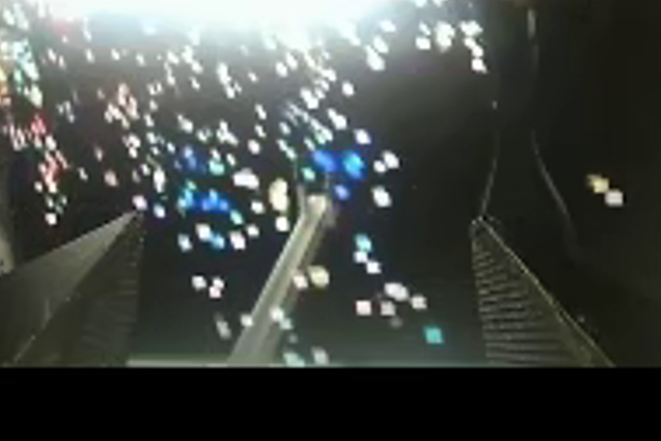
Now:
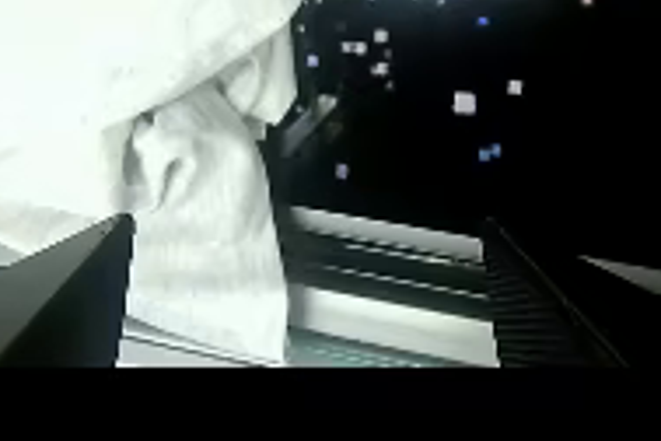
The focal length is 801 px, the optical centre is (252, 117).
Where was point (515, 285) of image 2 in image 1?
on the gripper
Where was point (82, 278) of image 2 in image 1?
on the gripper
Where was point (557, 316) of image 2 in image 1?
on the gripper
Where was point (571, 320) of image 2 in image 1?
on the gripper
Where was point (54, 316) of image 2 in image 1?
on the gripper
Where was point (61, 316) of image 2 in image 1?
on the gripper
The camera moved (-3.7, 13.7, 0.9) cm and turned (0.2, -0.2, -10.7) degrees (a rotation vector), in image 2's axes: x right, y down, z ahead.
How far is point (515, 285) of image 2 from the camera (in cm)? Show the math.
Match in image 1: it moves with the camera, so can't triangulate
Depth ≈ 14.5 cm
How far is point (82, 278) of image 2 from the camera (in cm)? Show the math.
Match in image 1: it moves with the camera, so can't triangulate
Depth ≈ 13.6 cm
